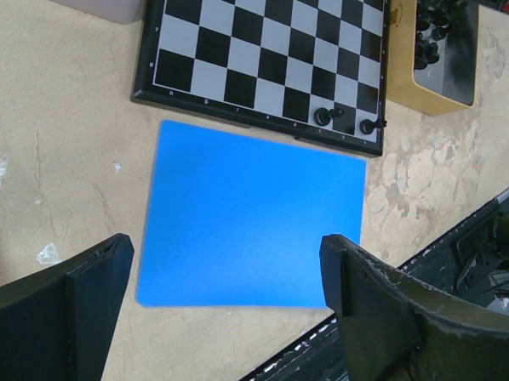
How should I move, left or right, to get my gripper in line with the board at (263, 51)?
right
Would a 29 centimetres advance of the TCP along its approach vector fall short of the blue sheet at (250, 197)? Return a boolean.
False
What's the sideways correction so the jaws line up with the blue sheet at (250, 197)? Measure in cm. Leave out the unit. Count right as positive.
0.9
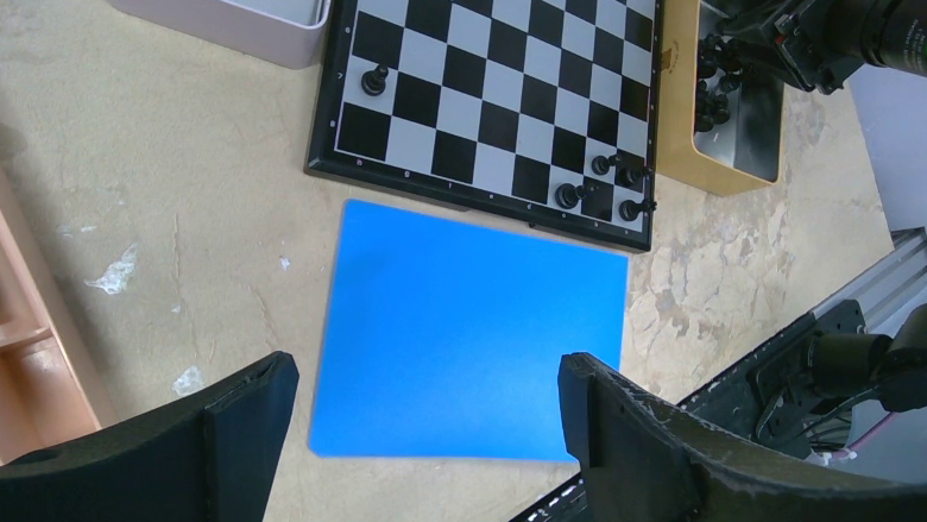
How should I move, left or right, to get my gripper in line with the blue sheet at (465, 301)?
right
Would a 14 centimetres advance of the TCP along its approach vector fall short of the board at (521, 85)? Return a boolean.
True
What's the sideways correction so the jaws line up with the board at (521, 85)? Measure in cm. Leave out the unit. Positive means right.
5.3
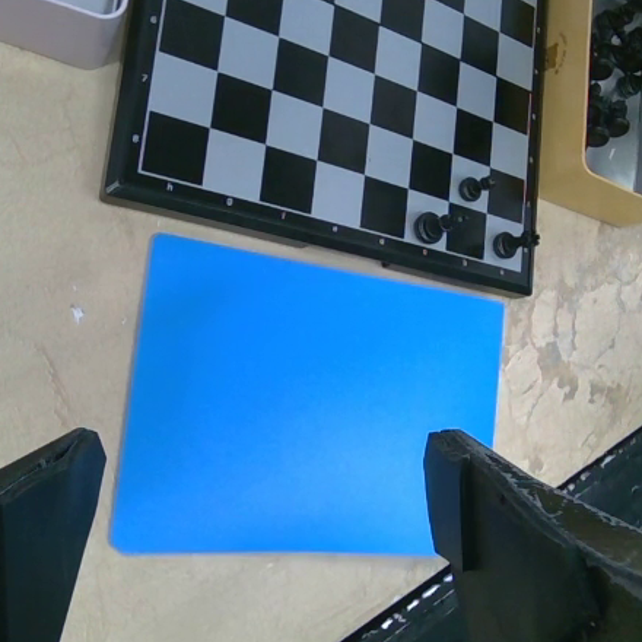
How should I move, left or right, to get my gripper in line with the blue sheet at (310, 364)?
right
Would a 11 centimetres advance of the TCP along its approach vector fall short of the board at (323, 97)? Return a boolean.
True
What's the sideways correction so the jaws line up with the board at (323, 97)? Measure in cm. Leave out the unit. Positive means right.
1.9
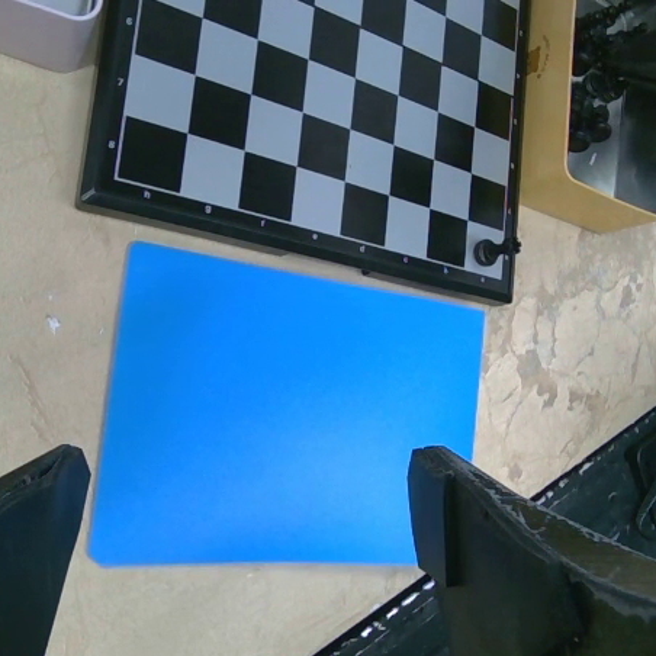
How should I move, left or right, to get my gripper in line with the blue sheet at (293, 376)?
right
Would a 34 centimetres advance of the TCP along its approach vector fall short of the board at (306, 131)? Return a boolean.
False
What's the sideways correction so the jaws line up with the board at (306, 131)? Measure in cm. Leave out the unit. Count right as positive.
1.8
